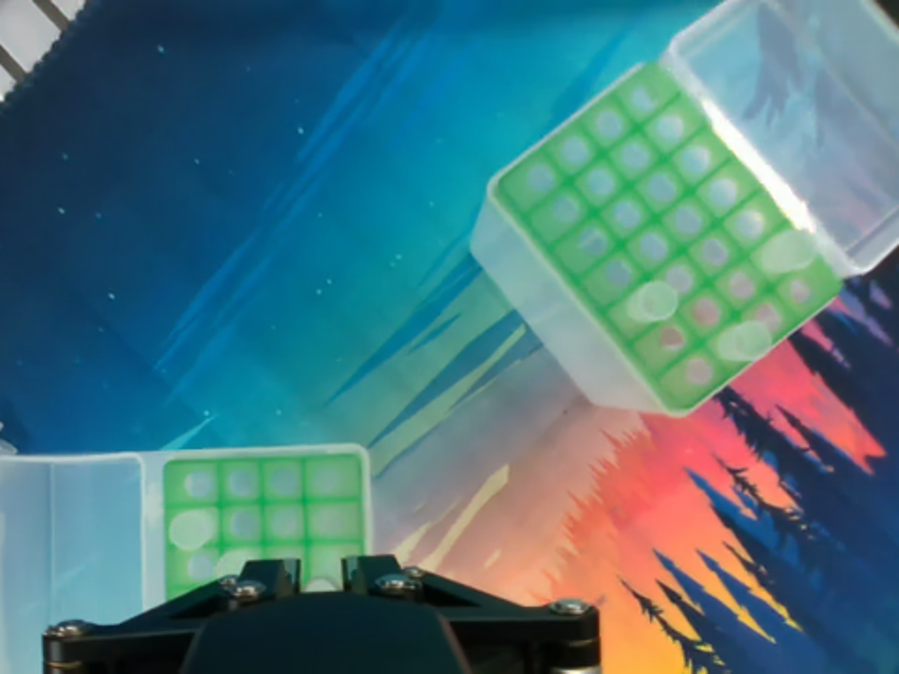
The distance from the camera to the dotted-top box at x=270, y=506 is 13.7 inches.
From the image, the width of the dotted-grid holder at x=662, y=233 is estimated at 3.3 inches.
Tip to tip, the dotted-grid holder at x=662, y=233 measures about 4.8 inches.
Along the camera's viewing axis, the lid at x=802, y=94 is 18.9 inches out.
